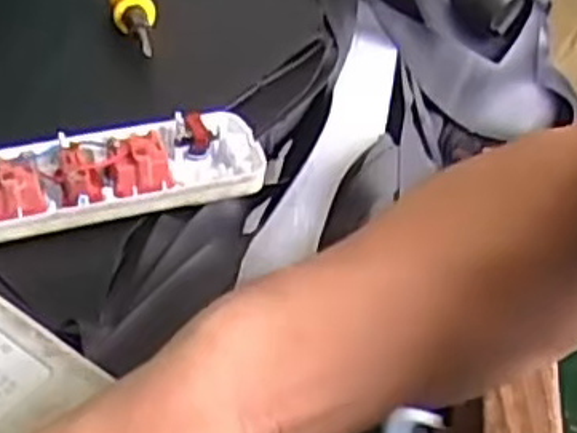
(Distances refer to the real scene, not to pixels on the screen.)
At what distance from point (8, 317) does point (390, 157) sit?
277 mm

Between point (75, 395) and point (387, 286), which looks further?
point (75, 395)

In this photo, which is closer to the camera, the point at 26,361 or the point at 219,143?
the point at 26,361

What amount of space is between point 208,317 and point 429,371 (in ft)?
0.304

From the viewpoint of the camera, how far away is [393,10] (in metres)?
0.698

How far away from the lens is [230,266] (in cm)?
45.6

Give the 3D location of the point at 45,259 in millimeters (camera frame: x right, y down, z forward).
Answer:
(-116, 21, 442)

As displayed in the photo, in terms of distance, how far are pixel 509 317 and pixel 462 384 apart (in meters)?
0.030

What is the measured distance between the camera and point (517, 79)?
70.5cm

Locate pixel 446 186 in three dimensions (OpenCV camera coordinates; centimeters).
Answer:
(6.1, -1.2, 35.9)

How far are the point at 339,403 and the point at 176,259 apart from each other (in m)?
0.169

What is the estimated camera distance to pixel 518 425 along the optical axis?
431 mm

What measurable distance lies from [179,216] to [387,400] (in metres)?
0.191

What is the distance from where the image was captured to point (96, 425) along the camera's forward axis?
0.790 feet

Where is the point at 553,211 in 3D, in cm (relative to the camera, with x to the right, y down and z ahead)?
(10.1, -0.2, 35.4)

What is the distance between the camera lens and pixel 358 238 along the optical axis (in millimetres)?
340

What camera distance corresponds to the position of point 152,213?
46.7 centimetres

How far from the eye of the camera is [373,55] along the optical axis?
690 mm

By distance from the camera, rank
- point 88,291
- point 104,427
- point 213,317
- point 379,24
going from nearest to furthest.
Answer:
point 104,427, point 213,317, point 88,291, point 379,24

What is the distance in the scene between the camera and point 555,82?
0.707 metres

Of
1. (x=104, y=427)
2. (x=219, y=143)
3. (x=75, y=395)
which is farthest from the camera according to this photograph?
(x=219, y=143)

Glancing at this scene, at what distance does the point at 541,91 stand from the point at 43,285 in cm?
42.9

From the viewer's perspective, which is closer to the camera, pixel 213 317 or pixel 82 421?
pixel 82 421
